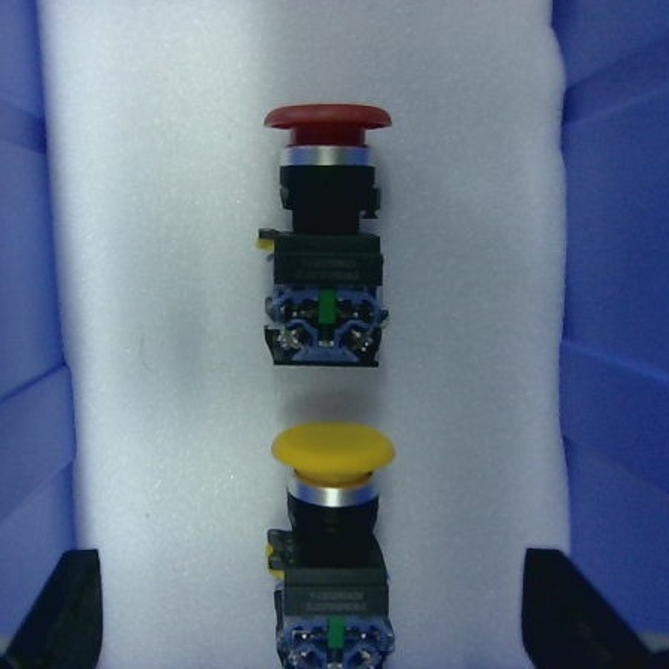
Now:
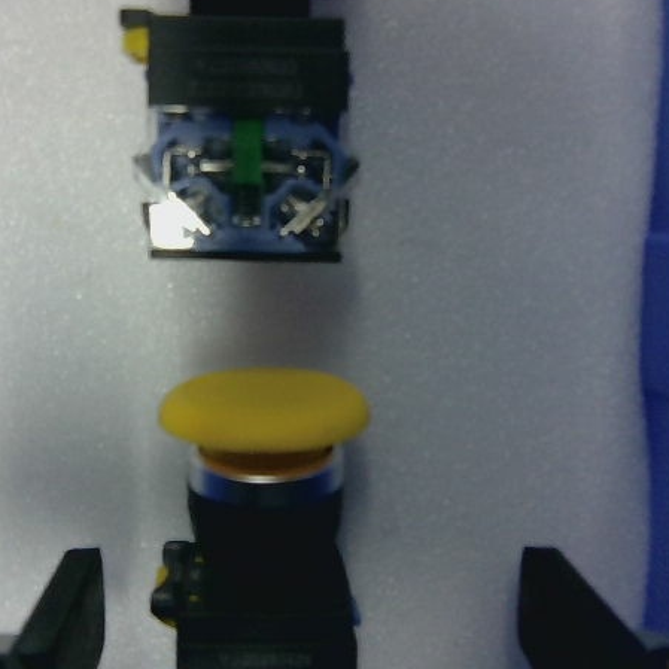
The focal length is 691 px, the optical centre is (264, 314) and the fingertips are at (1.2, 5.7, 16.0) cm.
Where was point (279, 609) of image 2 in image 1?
[343, 567]
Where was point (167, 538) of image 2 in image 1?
[268, 527]
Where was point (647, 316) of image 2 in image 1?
[564, 393]
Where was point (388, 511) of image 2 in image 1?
[404, 512]
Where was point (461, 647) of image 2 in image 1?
[451, 600]
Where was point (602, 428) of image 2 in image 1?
[537, 459]
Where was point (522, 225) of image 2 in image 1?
[484, 335]
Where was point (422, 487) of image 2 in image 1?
[425, 497]
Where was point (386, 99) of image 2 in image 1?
[402, 260]
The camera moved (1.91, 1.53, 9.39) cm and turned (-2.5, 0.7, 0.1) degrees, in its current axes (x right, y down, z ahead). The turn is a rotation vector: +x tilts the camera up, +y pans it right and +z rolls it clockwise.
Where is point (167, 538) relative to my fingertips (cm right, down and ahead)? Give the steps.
Same point in image 1: (268, 527)
Lens distortion: small
With the camera's turn undone = (268, 527) rotated by (2.5, -0.7, -0.1) degrees = (260, 494)
Parallax in x = 260 - 167 = 93 px
Pixels from centre = 260 - 264 = -4 px
Depth = (focal length * move right - pixels from centre * move ahead) / parallax = (691 * 1.91 - (-4) * 9.39) / 93 = (1319.81 - (-37.56)) / 93 = 1357.37 / 93 = 14.6 cm
Right of the camera = (x - centre x) * depth / focal length = (167 - 264) * 14.6 / 691 = -2.0 cm
Down from the camera = (y - centre y) * depth / focal length = (538 - 314) * 14.6 / 691 = 4.7 cm
From the fingertips = (right, down, depth) - fingertips = (-2.0, 4.7, 14.6) - (1.2, 5.7, 16.0) = (-3.2, -1.0, -1.4) cm
Is that point where the fingertips would close? maybe
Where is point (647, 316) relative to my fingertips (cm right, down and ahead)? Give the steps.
Same point in image 1: (564, 393)
Lens distortion: small
With the camera's turn undone = (564, 393) rotated by (2.5, -0.7, -0.1) degrees = (553, 362)
Parallax in x = 553 - 647 = -94 px
Pixels from centre = 553 - 264 = 289 px
Depth = (focal length * move right - pixels from centre * move ahead) / parallax = (691 * 1.91 - 289 * 9.39) / (-94) = (1319.81 - 2713.71) / (-94) = -1393.9 / (-94) = 14.8 cm
Right of the camera = (x - centre x) * depth / focal length = (647 - 264) * 14.8 / 691 = 8.2 cm
Down from the camera = (y - centre y) * depth / focal length = (316 - 314) * 14.8 / 691 = 0.0 cm
From the fingertips = (right, down, depth) - fingertips = (8.2, 0.0, 14.8) - (1.2, 5.7, 16.0) = (7.0, -5.7, -1.2) cm
Is that point where the fingertips would close? no
